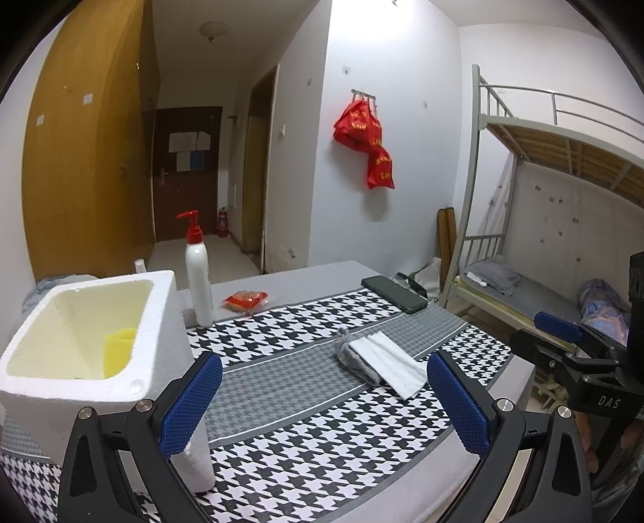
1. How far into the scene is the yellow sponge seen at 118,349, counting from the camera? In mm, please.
154 millimetres
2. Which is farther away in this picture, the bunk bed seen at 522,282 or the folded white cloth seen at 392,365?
the bunk bed
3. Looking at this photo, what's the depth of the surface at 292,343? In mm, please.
392 millimetres
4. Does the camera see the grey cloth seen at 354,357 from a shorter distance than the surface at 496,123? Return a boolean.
true
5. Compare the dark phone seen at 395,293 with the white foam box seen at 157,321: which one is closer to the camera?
the white foam box
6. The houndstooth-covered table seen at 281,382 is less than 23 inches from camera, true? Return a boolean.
true
